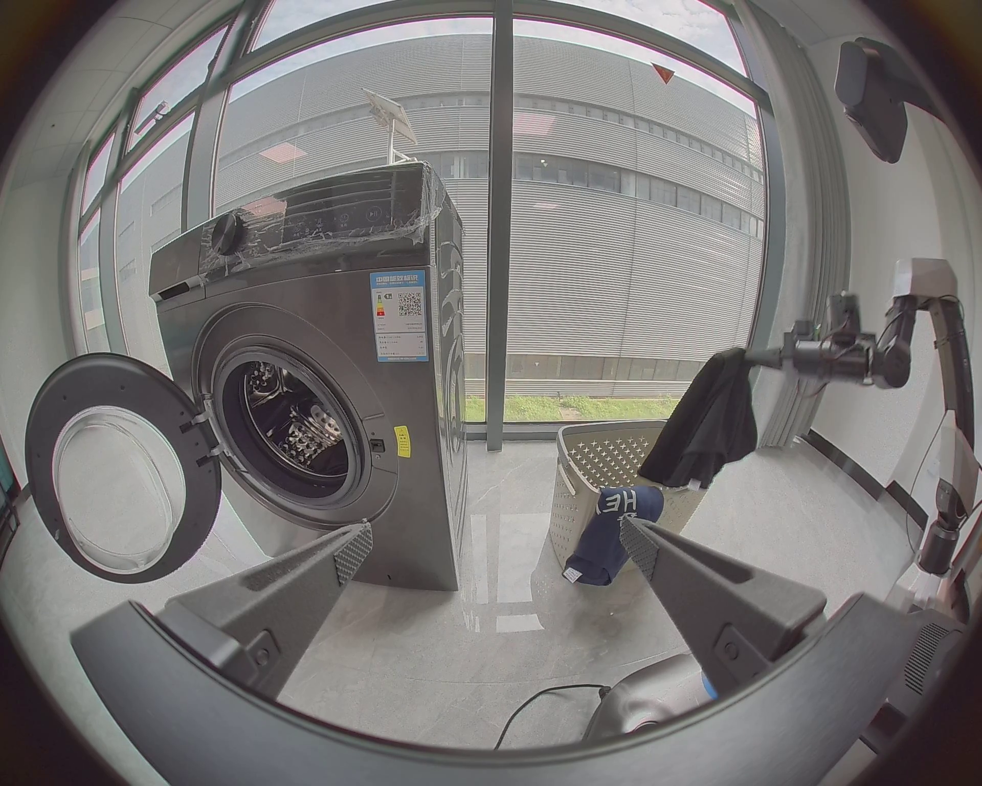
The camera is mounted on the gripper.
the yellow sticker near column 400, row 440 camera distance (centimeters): 37
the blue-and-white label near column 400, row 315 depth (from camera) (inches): 12
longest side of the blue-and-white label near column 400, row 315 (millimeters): 108
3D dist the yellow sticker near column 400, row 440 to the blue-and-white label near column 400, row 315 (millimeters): 175
